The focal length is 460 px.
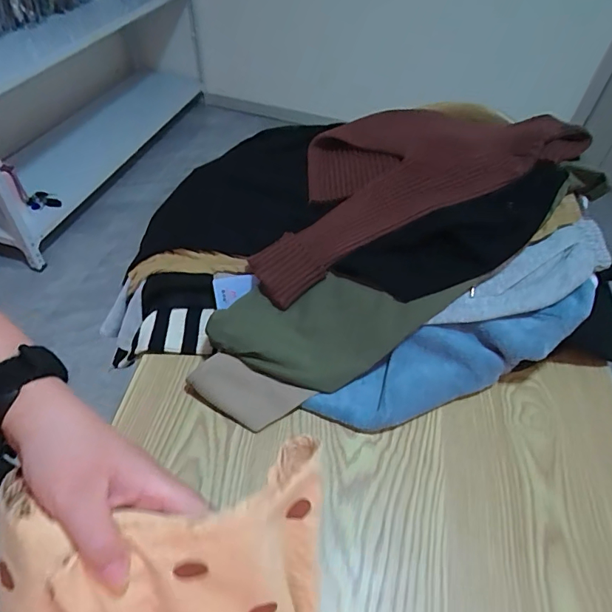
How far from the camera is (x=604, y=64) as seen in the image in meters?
2.116

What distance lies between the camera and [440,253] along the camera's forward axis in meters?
0.556

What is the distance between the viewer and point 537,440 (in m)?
0.525

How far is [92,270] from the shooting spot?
5.371 feet

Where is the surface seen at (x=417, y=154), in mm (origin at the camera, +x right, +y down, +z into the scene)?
(149, -202, 612)

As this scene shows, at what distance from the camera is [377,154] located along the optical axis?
25.02 inches

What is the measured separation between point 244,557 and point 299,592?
109mm

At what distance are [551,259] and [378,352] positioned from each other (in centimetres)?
24.9

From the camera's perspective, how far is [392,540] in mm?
429

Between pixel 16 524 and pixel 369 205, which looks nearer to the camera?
pixel 16 524

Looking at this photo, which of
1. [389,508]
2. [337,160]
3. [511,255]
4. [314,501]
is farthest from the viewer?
[337,160]

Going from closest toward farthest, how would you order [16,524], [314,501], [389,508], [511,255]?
[16,524], [314,501], [389,508], [511,255]

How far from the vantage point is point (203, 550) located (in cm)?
25.7

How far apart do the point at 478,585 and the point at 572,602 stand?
8.8 centimetres

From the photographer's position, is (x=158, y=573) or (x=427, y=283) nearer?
(x=158, y=573)

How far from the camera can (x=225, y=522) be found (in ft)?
0.844

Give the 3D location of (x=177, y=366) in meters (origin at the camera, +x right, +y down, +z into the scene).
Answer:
(-0.155, 0.073, 0.554)

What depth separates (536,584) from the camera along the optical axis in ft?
1.399

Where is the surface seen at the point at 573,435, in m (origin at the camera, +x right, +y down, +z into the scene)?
(0.315, 0.153, 0.539)

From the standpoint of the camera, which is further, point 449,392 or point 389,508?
point 449,392

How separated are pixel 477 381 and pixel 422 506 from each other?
165 mm

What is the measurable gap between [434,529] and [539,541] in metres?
0.108

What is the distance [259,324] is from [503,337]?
287mm
